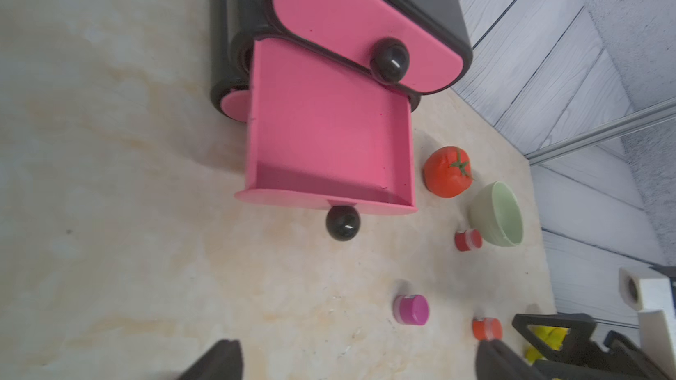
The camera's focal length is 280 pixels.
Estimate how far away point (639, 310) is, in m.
0.225
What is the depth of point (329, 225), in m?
0.232
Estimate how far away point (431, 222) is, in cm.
45.6
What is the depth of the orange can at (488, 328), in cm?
42.0
